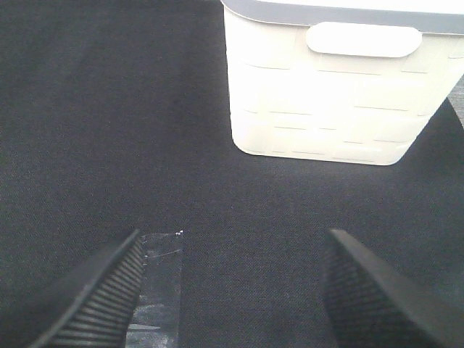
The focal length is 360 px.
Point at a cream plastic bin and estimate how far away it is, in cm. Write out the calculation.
Location: (326, 101)
Edges: (228, 82), (457, 82)
Size in the image = 457 - 228 = 229 px
Real size ≈ 20.1 cm
Depth = focal length * real size / size in the image = 360 * 20.1 / 229 = 31.6 cm
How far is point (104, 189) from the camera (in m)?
0.416
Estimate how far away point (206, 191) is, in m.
0.419
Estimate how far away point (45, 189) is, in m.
0.414
